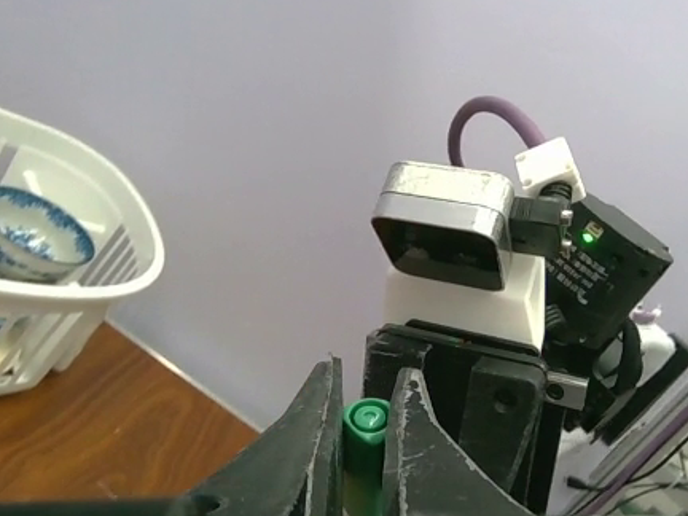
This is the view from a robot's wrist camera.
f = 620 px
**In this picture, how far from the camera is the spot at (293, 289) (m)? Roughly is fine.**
Somewhere near 0.83 metres.

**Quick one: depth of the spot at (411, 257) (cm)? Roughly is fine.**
Its depth is about 21 centimetres.

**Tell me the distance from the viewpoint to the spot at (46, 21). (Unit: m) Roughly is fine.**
Somewhere near 0.82 metres.

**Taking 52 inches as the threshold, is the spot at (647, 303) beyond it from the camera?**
nope

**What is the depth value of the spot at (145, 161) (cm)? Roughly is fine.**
Roughly 83 centimetres.

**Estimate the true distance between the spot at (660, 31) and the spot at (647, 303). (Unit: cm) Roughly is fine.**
Approximately 31 centimetres.

